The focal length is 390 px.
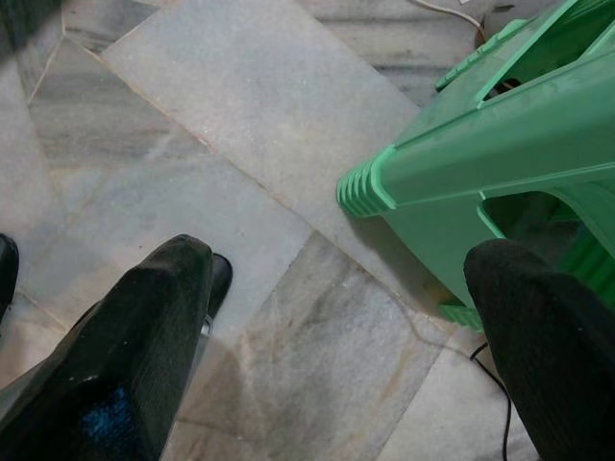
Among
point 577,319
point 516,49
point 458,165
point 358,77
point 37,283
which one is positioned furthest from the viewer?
point 358,77

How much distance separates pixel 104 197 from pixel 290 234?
297 millimetres

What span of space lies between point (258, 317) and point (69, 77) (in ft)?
1.567

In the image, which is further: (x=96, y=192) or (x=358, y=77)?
(x=358, y=77)

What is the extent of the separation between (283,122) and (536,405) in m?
0.625

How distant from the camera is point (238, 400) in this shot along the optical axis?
0.625 m

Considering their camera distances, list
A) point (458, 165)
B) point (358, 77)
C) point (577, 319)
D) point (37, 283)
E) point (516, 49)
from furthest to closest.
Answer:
point (358, 77) → point (37, 283) → point (516, 49) → point (458, 165) → point (577, 319)

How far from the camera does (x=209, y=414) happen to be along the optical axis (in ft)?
2.021

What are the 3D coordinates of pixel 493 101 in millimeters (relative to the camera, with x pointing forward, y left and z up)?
(343, -164, 112)

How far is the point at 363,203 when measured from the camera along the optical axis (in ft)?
1.832

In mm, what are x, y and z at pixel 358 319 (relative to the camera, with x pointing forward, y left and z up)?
(664, -86, -156)

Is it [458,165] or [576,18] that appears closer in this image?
[458,165]

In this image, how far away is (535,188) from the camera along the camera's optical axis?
0.977 ft

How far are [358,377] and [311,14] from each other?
0.629 meters

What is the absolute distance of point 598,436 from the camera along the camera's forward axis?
0.062 meters

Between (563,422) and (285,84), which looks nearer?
(563,422)

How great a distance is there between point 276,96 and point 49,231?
41.2 cm

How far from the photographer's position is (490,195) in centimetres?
34.1

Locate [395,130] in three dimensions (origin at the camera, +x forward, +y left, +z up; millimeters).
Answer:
(691, -155, 173)

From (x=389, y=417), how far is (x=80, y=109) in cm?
71.1

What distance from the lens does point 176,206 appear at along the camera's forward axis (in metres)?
0.619

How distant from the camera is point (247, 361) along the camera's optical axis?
0.630 meters

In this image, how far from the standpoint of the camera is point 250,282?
2.083 ft
